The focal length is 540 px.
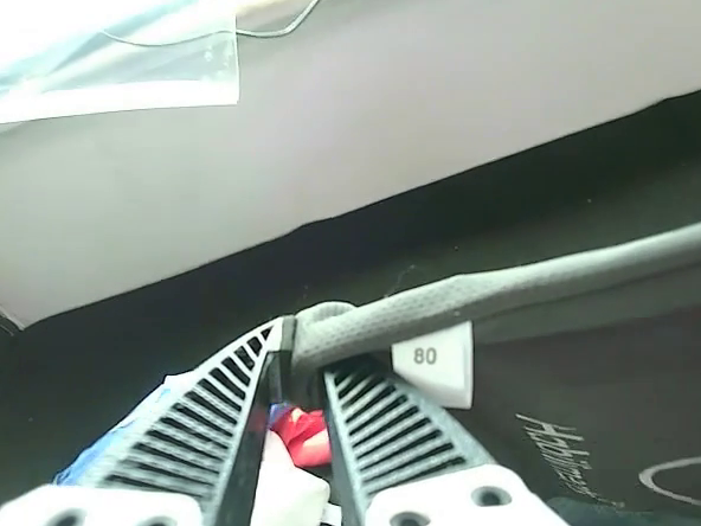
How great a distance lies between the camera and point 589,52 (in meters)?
0.569

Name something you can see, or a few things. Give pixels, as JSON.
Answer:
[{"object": "size tag", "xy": [431, 358]}]

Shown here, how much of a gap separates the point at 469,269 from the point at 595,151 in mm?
217

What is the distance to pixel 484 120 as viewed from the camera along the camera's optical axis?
606mm

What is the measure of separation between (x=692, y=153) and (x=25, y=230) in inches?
29.55

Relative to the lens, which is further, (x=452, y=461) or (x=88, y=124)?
(x=88, y=124)

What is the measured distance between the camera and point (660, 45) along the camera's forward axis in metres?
0.571

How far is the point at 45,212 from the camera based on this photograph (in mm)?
614

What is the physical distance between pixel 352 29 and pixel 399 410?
49.5 cm

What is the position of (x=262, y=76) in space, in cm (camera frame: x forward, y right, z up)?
(54.0, -8.9, 18.9)

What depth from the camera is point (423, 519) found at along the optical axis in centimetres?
7.4

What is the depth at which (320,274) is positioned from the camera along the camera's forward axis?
2.038ft

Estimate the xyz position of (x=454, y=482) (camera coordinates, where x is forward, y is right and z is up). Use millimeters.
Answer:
(79, 15, -32)

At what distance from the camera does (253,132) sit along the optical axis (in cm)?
57.9

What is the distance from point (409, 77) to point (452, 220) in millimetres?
166

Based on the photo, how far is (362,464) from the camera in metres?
0.087

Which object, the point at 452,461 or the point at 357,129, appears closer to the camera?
the point at 452,461
